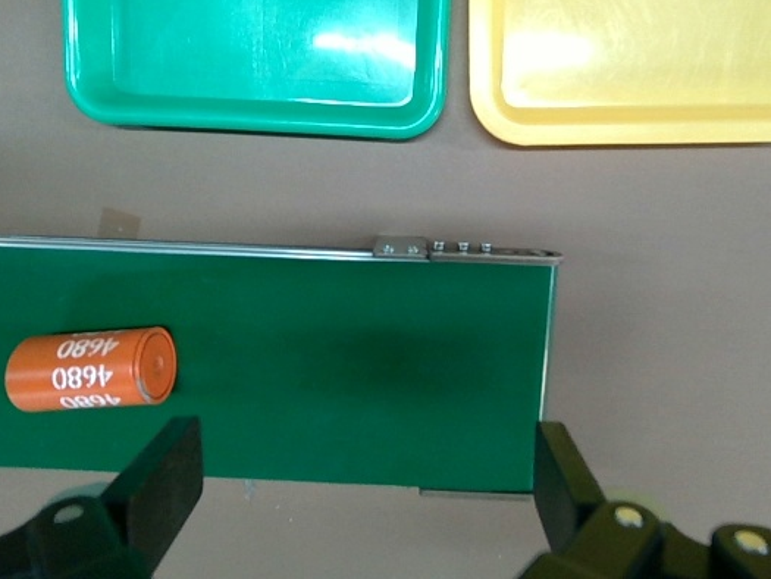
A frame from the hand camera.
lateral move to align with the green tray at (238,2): Left 104 mm
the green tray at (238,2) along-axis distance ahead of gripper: 247 mm
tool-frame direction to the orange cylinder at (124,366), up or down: Down
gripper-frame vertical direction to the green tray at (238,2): Up
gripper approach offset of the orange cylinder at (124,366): 152 mm
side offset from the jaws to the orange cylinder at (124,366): Left 149 mm
